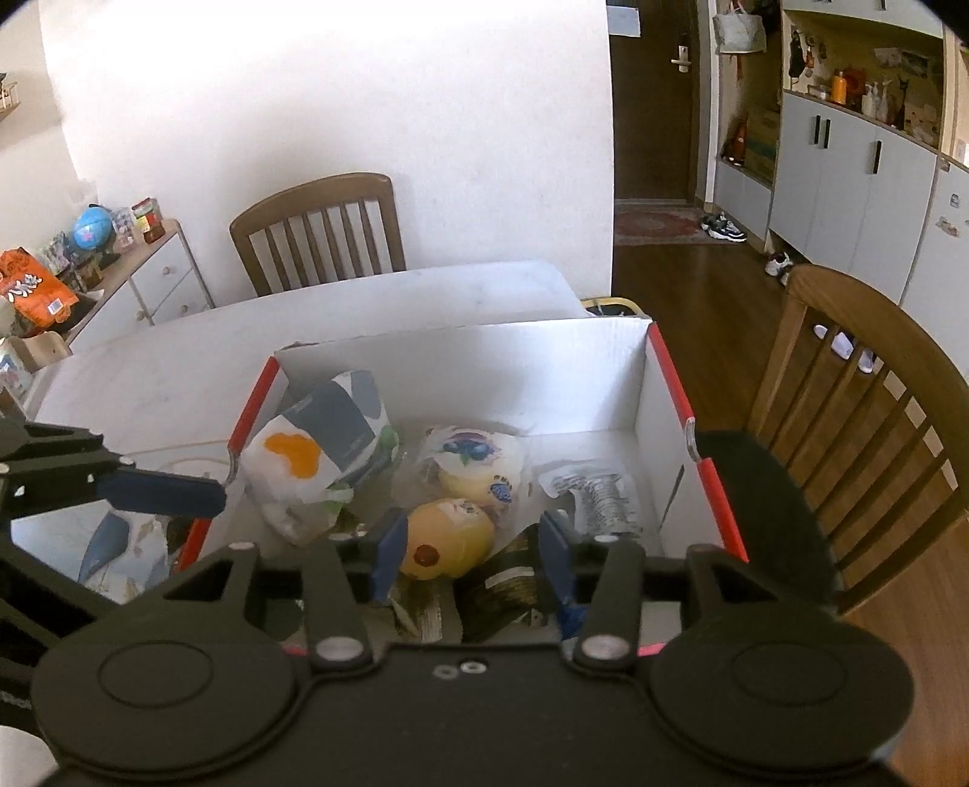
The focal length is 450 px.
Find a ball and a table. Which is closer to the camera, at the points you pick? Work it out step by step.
Ball: pixel (446, 539), depth ≈ 23.3 cm
Table: pixel (404, 298), depth ≈ 55.3 cm
Comparison: 23.3 < 55.3
Closer: ball
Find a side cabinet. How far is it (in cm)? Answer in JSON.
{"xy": [152, 279], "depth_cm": 95.9}
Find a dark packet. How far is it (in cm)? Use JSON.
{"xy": [509, 582], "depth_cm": 23.2}
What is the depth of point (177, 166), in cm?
93.8
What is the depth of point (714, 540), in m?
0.19
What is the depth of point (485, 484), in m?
0.29
